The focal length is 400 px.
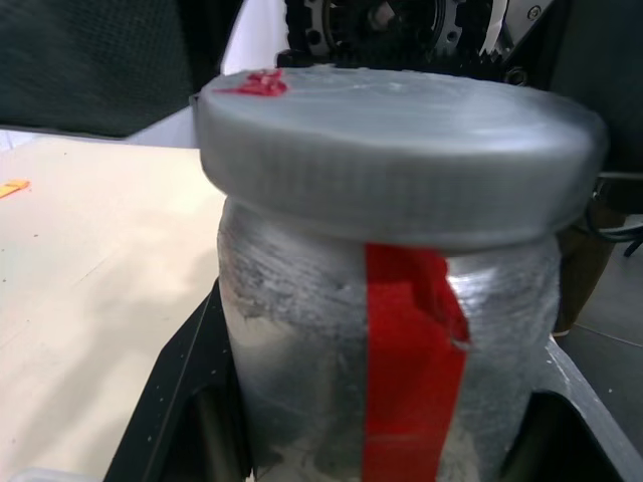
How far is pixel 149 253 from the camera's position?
386mm

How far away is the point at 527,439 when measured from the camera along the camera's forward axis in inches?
2.47

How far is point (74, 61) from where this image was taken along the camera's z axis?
2.40 inches

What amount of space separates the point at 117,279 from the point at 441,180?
1.170ft

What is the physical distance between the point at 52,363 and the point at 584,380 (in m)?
0.308

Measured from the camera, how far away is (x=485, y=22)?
0.115m

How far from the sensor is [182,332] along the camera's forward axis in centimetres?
6.8

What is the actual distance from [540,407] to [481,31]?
0.105 metres

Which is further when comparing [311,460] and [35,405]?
[35,405]

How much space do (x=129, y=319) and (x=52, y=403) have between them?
7.7cm

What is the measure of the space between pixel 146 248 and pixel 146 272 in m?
0.044

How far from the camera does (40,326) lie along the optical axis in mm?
295

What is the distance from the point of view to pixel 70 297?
0.324 metres

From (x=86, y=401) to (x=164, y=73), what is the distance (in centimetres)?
24.3

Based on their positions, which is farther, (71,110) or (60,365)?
(60,365)

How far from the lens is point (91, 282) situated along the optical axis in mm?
343

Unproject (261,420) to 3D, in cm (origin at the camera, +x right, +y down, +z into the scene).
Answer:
(-0.9, 2.8, 6.1)

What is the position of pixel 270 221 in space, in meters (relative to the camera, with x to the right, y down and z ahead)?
(-0.007, -0.003, 0.059)

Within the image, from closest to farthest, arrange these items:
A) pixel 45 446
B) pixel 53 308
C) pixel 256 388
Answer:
pixel 256 388 < pixel 45 446 < pixel 53 308

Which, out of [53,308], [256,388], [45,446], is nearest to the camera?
[256,388]

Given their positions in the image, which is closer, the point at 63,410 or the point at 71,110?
the point at 71,110

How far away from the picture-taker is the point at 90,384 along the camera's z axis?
9.91 inches

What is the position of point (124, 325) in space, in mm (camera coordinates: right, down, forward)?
(-148, 64, 298)
